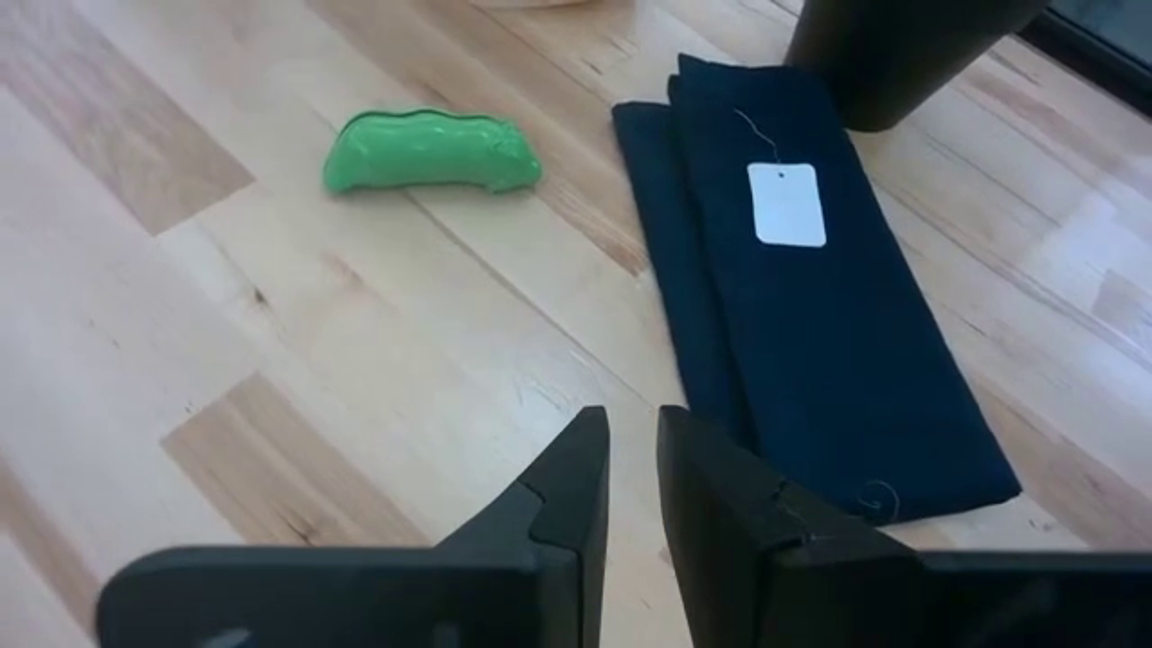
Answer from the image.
Q: Give three numbers, x, y, z, in cm: the position of the lumpy green toy pea pod relative to the camera, with axes x right, y up, z backward.
A: [-6.6, 7.7, -24.8]
Q: Roughly where is the white label relative to the camera, in cm? Use x right, y up, z backward for the axes and give x, y, z.
A: [10.5, 7.0, -29.8]
